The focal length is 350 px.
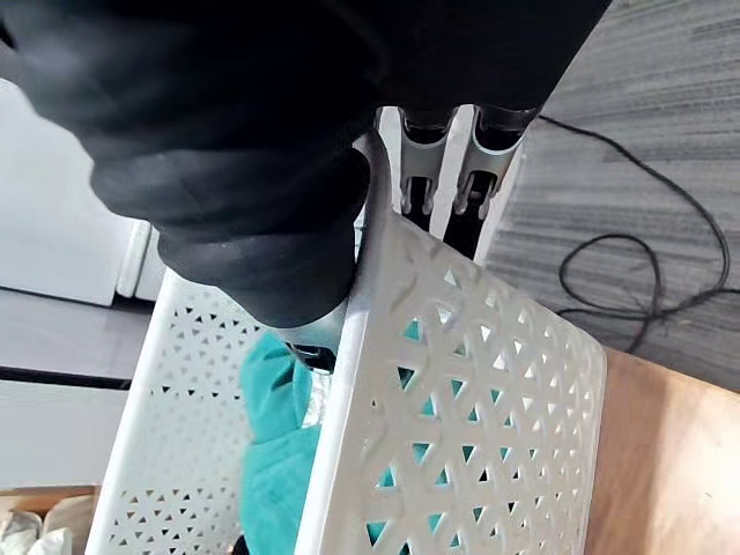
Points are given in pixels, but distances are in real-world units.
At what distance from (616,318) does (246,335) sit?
629mm

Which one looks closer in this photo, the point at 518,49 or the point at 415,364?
the point at 518,49

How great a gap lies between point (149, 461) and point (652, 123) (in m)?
0.852

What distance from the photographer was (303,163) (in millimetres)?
56

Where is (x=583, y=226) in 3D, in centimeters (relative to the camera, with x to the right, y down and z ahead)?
(42.3, -12.1, 66.7)

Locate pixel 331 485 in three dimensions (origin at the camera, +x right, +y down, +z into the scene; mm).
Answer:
(-6, 38, 68)

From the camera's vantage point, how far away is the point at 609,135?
2.163ft

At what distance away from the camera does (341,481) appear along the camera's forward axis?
7.0 centimetres

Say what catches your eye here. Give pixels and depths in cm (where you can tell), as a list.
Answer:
- white perforated laundry basket (463,394): 9.7 cm
- wooden desk (671,464)
- teal garment (279,452)

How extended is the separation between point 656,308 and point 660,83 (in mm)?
398

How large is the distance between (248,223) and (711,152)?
2.531ft

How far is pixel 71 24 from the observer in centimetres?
3.5

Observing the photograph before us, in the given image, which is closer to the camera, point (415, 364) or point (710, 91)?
point (415, 364)

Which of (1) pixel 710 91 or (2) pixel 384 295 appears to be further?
(1) pixel 710 91

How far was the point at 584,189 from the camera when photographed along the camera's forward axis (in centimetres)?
67.8

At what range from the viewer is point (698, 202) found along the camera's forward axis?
1.783 feet

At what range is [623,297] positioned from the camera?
23.64 inches

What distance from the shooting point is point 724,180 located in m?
0.522
